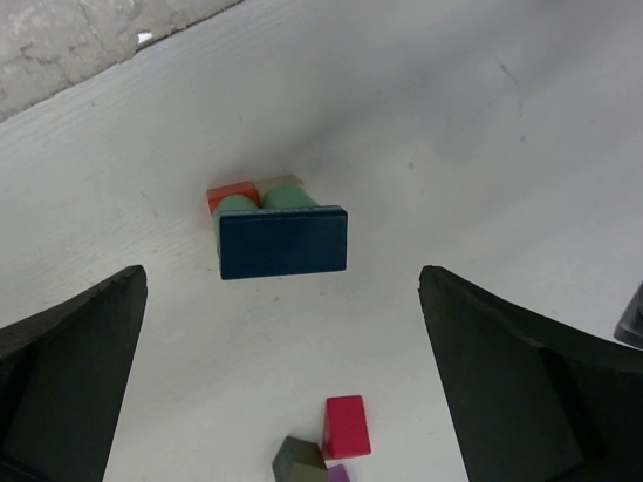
Query: Lateral shift needed to align the end effector with the dark blue block located at (275, 242)? In cm, please. Reply in plain English.
Result: Centering the tool tip on the dark blue block located at (275, 242) calls for a sideways translation of 0.6 centimeters left.
Query: Lateral shift needed to align the end effector with the red wooden block located at (346, 428)? In cm, please. Reply in plain English.
Result: Centering the tool tip on the red wooden block located at (346, 428) calls for a sideways translation of 4.2 centimeters right.
Query: Can you tell how far the red wooden block located at (346, 428) is from the camera? In cm, please. Reply in plain English.
Result: Along the camera's viewing axis, the red wooden block located at (346, 428) is 34.5 centimeters out.
Query: What is the projected distance from the fingertips to the dark blue block located at (275, 242) along the approach direction? In cm, please. Reply in plain English.
Result: Along where the gripper points, the separation between its tips and the dark blue block located at (275, 242) is 4.0 centimeters.
